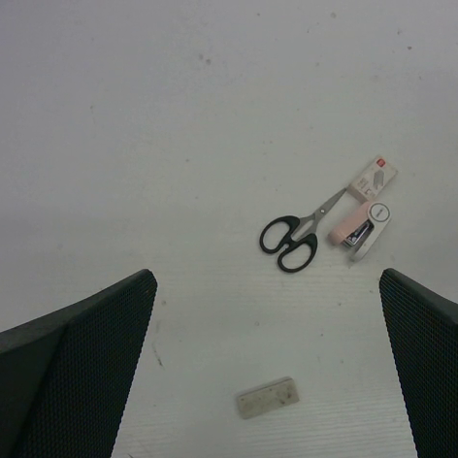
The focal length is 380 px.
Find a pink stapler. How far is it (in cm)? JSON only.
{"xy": [358, 232], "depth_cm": 39.0}
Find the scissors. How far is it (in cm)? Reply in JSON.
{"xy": [309, 238], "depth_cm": 39.7}
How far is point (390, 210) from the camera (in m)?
0.422
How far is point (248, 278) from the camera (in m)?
0.383
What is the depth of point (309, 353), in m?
0.369
